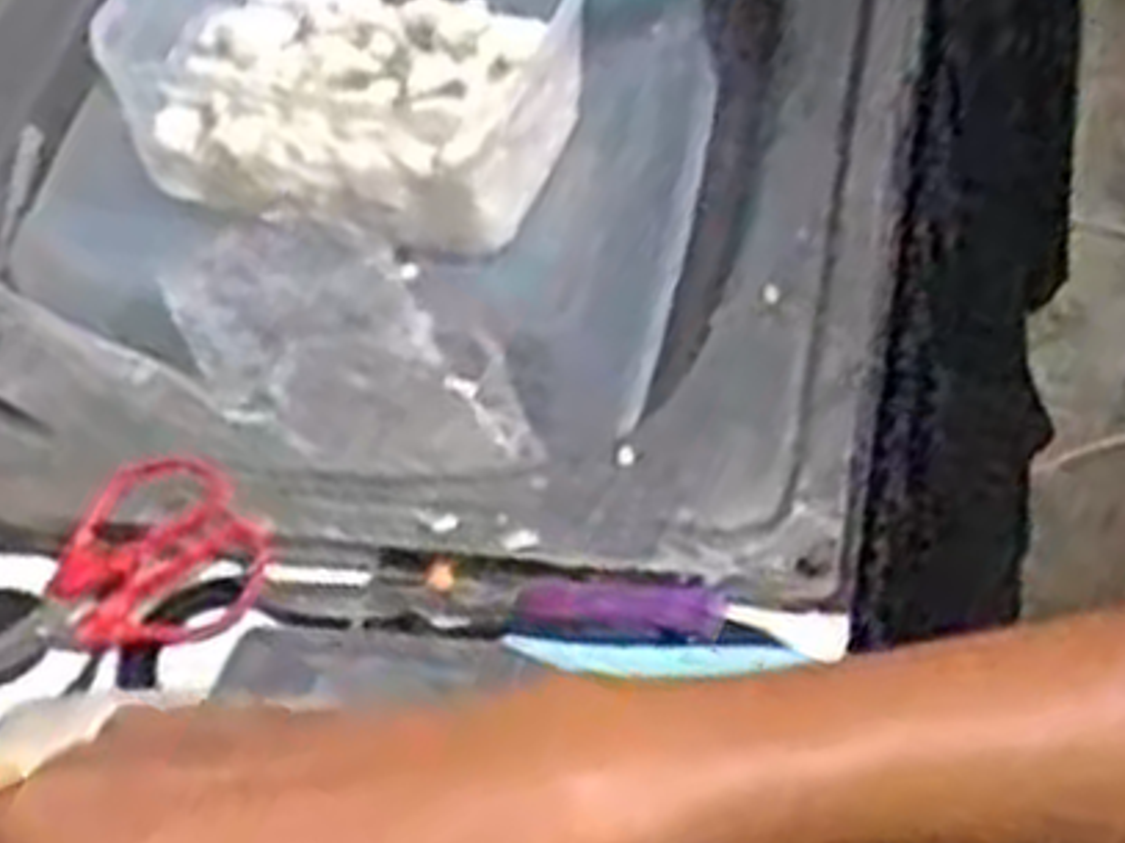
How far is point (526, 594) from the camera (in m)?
0.90
